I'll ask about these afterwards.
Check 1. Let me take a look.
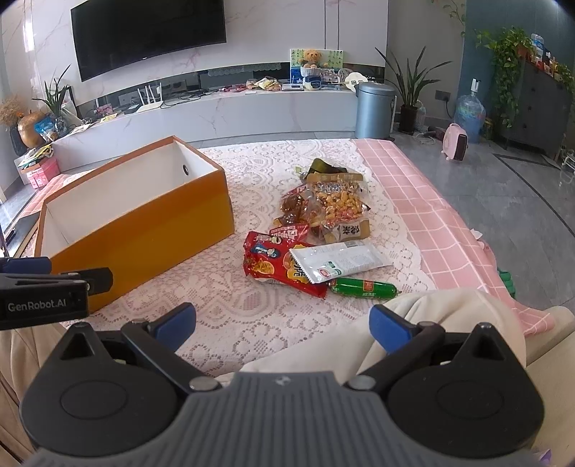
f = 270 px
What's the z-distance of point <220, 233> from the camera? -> 41.4 centimetres.
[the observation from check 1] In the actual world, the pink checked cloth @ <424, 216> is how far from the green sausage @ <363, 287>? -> 22.7 centimetres.
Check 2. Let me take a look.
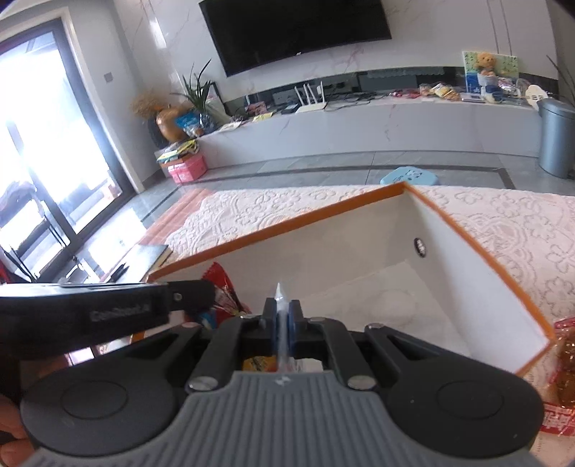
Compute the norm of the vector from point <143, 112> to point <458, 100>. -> 254.1 centimetres.
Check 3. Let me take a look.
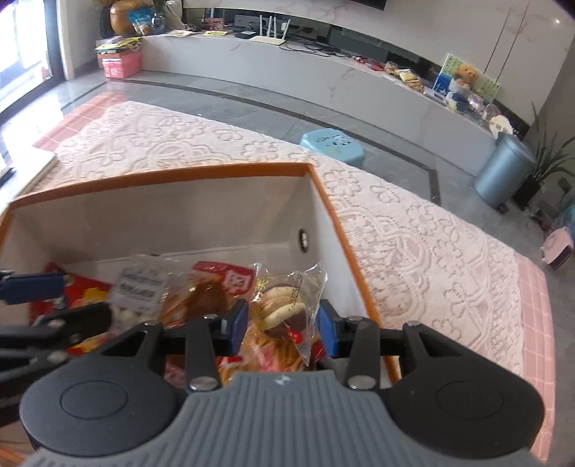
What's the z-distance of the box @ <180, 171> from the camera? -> 19.2 centimetres.
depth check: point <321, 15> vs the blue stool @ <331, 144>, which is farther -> Point <321, 15>.
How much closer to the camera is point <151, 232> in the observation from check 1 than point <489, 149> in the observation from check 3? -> 82.5 centimetres.
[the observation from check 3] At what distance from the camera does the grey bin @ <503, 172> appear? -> 104.5 centimetres.
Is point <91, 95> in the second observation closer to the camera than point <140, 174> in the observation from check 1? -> No.
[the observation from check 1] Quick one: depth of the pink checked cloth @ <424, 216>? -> 45.3 centimetres.
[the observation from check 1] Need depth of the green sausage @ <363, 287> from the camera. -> 33.1 centimetres.
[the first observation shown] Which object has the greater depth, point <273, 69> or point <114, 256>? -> Point <273, 69>.
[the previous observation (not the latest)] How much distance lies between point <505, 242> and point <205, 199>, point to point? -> 64.9 centimetres.
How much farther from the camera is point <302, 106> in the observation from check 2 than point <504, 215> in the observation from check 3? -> 49.9 centimetres.
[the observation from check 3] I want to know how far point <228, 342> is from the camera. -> 9.3 centimetres.
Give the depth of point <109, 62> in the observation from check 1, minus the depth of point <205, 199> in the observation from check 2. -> 67.0 centimetres.
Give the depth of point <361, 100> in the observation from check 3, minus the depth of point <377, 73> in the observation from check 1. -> -39.2 centimetres.
